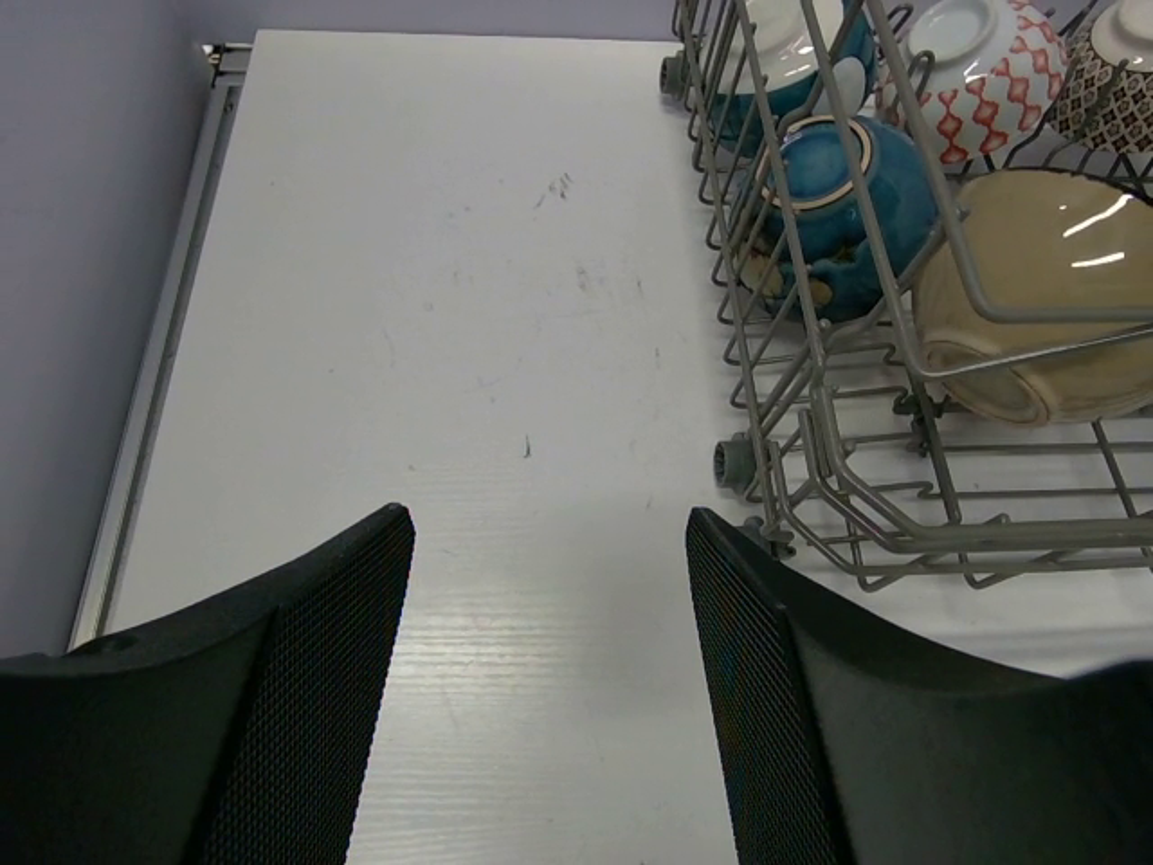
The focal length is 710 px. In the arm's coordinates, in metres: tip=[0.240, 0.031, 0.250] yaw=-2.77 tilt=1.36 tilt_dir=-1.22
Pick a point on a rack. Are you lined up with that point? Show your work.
Rack: pixel (871, 406)
Spot straight below the gripper: (533, 687)
Error right in the picture ≈ 0.206 m
Error up in the picture ≈ 0.170 m
Picture right, in the arm's axes = (cos(yaw), sin(yaw)) = (cos(-2.77), sin(-2.77)) = (-0.932, -0.363)
Picture up, in the arm's axes = (-sin(yaw), cos(yaw)) = (0.363, -0.932)
Move = error right * picture right + error up * picture up = 0.206 * (-0.932, -0.363) + 0.170 * (0.363, -0.932) = (-0.130, -0.233) m
New position = tip + move = (0.240, 0.031) + (-0.130, -0.233) = (0.110, -0.202) m
Length of the move = sqrt((-0.130)^2 + (-0.233)^2) = 0.267 m
Lined up (within 0.02 m)? 0.267 >= 0.02, so no
